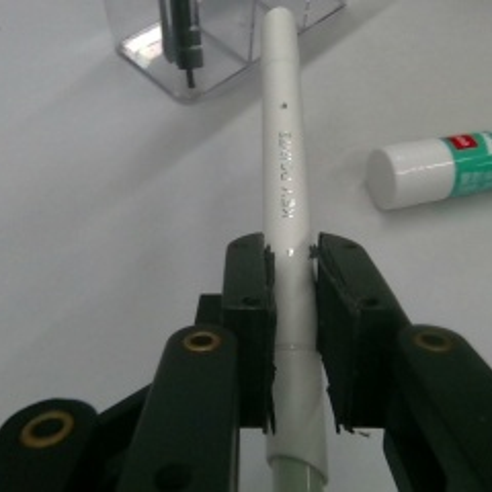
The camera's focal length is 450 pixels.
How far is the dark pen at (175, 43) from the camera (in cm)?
19.6
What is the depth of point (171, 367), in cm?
6.5
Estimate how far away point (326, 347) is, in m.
0.085
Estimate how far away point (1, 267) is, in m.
0.166
